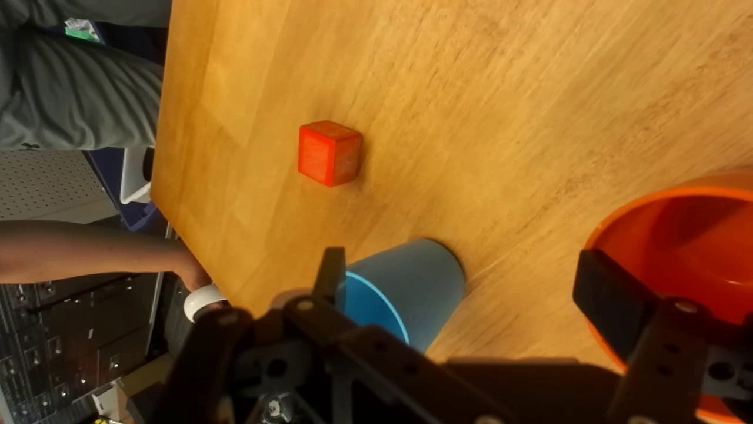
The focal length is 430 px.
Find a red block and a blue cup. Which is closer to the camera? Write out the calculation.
Red block: pixel (329, 154), depth ~ 30.0 cm
Blue cup: pixel (420, 282), depth ~ 25.5 cm
Compare the depths: 25.5 < 30.0
Answer: blue cup
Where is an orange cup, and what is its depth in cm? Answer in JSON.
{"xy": [700, 241], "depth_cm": 20.2}
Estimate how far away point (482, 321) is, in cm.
29.7
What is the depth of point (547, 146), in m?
0.232
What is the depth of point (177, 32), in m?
0.418
